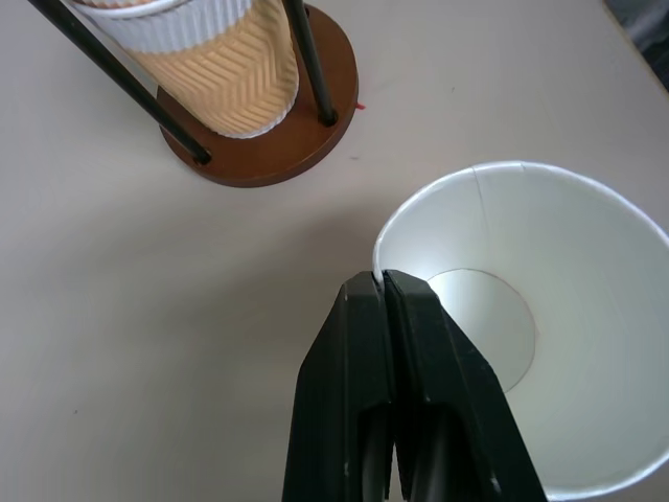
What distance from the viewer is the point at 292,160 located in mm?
199

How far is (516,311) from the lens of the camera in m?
0.15

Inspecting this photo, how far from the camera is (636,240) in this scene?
0.09 metres

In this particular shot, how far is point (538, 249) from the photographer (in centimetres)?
12.6

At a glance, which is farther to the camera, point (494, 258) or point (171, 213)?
point (171, 213)

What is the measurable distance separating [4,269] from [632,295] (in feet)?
0.93

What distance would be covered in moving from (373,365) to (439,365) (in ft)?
0.03

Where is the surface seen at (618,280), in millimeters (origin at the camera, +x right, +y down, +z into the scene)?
(73, 7, 105)

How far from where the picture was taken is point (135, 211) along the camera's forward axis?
215 millimetres

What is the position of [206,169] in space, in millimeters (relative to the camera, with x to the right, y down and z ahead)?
(-64, -42, 205)

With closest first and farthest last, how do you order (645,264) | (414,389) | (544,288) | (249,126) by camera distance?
(414,389), (645,264), (544,288), (249,126)

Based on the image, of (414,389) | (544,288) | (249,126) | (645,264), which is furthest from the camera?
(249,126)

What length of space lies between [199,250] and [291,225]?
49mm

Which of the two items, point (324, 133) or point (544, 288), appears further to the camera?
point (324, 133)

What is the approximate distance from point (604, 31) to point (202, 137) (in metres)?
0.21

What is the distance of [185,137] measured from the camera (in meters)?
0.18

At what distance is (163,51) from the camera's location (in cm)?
12.8

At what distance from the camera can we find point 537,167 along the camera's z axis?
95 millimetres

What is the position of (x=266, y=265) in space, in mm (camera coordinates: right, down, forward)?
(-34, 5, 200)

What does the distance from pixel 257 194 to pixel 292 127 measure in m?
0.04

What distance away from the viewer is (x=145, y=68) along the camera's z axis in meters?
0.14

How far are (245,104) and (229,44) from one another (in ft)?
0.12
